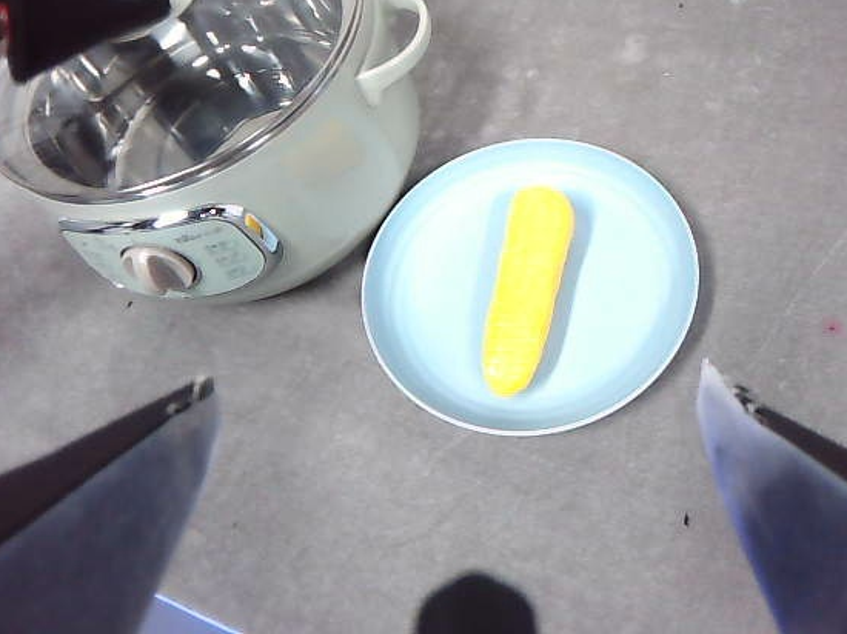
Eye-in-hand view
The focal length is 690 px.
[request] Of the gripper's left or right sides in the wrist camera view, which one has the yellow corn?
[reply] Right.
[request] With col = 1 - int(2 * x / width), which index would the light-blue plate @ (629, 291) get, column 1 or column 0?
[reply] Column 0.
